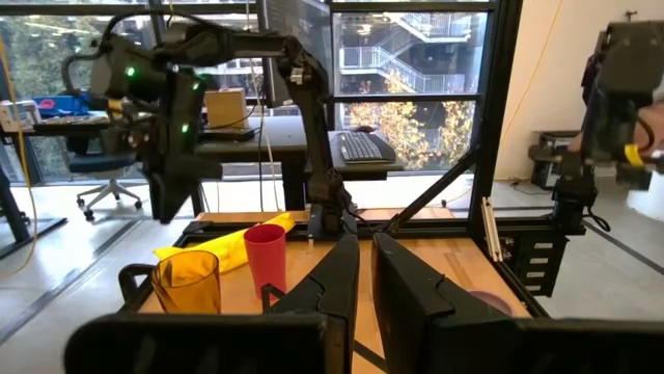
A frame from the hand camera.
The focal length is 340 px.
> which one is more distant the point at (27, 80) or the point at (453, 273)
point at (27, 80)
> The office chair @ (101, 163) vs the keyboard @ (361, 149): is the first one farther from the camera?
Yes
> Which lies at the greater depth: the point at (49, 257) or the point at (513, 347)?
point at (49, 257)
> If you measured straight from the point at (513, 347) to the keyboard @ (361, 149) with a ruler, what would you get (centimeters)? Leave out the unit.
135
